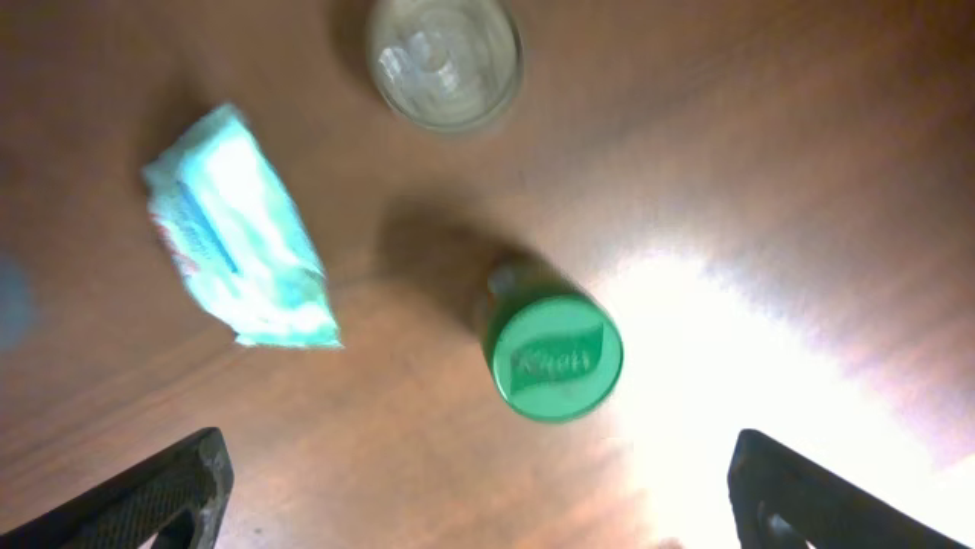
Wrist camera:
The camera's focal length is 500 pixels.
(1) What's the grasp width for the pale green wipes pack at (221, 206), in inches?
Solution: Around 2.5 in across.
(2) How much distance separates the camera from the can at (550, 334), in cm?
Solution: 23.3 cm from the camera.
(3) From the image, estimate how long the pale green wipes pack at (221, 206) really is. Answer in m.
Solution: Around 0.116 m long.
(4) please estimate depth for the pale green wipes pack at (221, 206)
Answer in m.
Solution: Around 0.238 m.
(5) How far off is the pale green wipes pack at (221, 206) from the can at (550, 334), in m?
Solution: roughly 0.170 m
